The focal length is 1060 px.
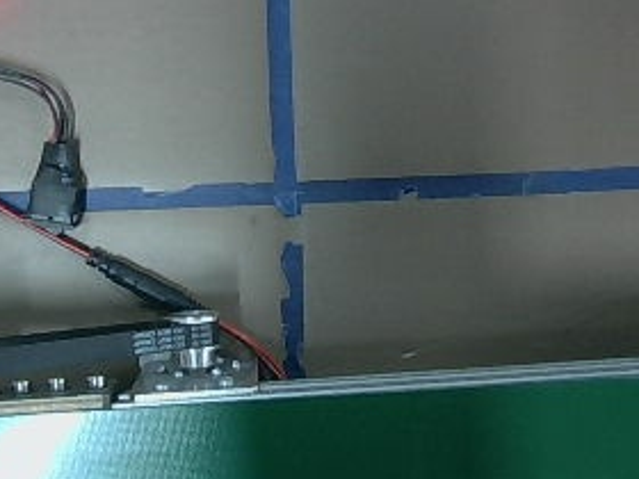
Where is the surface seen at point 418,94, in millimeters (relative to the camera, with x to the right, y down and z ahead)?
(42, -62, 463)

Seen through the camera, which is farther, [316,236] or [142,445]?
[316,236]

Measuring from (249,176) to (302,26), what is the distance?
0.068 meters

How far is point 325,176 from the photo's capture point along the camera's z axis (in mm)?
463

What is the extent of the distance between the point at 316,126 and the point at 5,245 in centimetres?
14.5

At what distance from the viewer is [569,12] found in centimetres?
46.4

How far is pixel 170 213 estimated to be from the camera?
1.506 feet

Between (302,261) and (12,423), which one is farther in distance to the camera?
(302,261)

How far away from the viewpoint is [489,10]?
46.2 centimetres

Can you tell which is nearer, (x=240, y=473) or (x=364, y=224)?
(x=240, y=473)

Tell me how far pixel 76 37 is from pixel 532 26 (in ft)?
0.640

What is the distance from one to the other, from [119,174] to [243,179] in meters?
0.054

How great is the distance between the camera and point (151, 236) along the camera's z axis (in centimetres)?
45.9

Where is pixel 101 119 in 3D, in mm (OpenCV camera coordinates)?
(-94, -52, 453)

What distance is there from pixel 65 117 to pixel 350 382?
16.8 centimetres

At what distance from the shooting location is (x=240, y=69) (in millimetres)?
456

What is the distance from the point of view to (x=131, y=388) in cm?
41.2

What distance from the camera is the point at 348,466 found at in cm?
40.0

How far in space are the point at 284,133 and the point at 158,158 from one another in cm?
5.5

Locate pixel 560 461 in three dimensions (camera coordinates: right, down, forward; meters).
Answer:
(0.091, 0.085, 0.407)

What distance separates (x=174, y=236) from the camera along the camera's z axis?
18.12 inches
